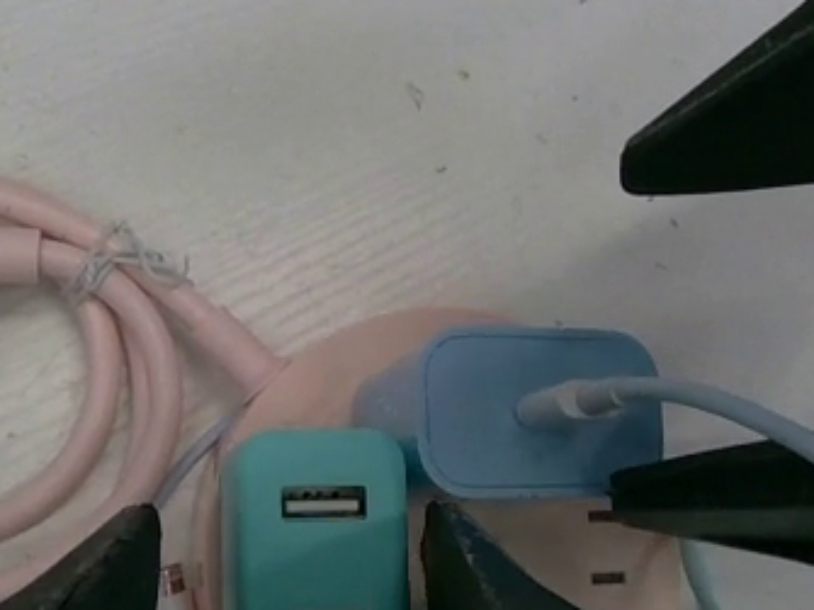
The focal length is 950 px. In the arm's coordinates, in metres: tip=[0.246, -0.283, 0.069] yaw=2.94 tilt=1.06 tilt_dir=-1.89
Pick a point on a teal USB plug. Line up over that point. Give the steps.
Teal USB plug: pixel (317, 599)
Where the gripper would land: (293, 521)
Error right in the picture ~ 0.002 m
Error up in the picture ~ -0.011 m
Picture right, in the arm's axes = (cos(yaw), sin(yaw)) = (cos(2.94), sin(2.94)) = (-0.980, 0.200)
Picture up, in the arm's axes = (-sin(yaw), cos(yaw)) = (-0.200, -0.980)
Move = error right * picture right + error up * picture up = 0.002 * (-0.980, 0.200) + (-0.011) * (-0.200, -0.980) = (0.000, 0.011) m
New position = tip + move = (0.246, -0.283) + (0.000, 0.011) = (0.246, -0.272) m
Distance to move = sqrt(0.000**2 + 0.011**2) = 0.011 m
Lined up before the move (within 0.02 m)? 0.011 < 0.02, so yes
